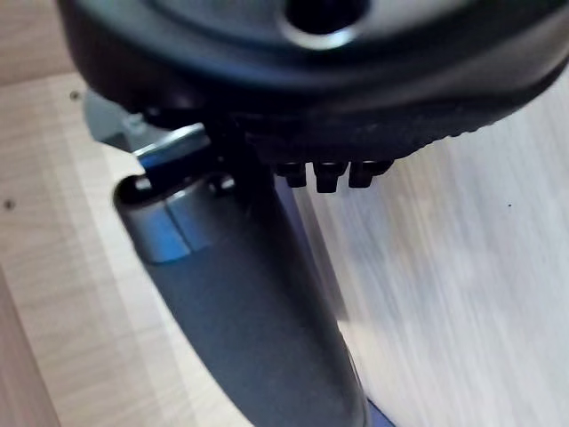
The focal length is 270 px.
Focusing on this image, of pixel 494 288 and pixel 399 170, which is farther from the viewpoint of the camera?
pixel 399 170

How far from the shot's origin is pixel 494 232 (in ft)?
0.503

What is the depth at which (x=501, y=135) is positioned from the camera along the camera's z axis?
133mm

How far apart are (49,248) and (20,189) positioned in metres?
0.082

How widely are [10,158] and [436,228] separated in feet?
1.594

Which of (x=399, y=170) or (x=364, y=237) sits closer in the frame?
(x=399, y=170)

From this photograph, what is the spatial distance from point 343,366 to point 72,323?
419 mm

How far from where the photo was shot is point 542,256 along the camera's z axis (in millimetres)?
132

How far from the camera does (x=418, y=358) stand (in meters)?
0.273

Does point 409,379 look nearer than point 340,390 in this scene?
No

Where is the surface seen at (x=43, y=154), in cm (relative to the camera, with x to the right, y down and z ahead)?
(-32.4, -8.1, 34.8)

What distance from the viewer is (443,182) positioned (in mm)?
178

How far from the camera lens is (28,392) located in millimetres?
287

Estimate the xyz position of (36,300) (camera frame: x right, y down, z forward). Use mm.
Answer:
(-320, 106, 333)

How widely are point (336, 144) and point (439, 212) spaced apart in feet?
0.508

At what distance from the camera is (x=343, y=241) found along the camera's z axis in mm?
360

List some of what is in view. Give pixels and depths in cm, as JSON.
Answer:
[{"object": "metal hinge", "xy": [168, 142], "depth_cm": 5.2}]

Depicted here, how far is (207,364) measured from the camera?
0.228 feet
